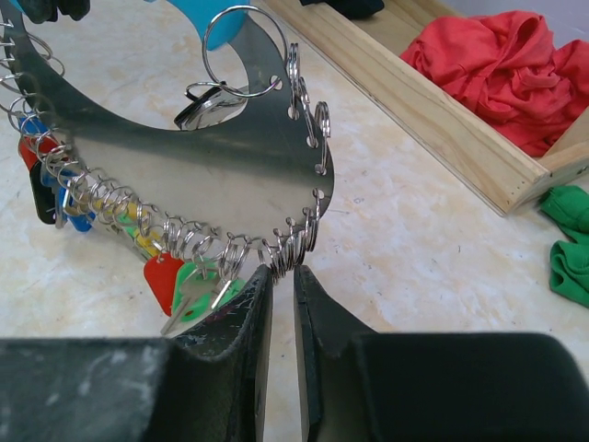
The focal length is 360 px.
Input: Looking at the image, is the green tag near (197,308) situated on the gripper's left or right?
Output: Left
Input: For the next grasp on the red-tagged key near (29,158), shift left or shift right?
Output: Left
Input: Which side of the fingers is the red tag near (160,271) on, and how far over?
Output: Left by 68 mm
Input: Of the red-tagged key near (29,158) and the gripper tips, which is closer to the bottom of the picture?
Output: The gripper tips
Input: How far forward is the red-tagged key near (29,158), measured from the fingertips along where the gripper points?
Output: 72 mm
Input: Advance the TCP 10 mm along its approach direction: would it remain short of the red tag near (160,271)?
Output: Yes
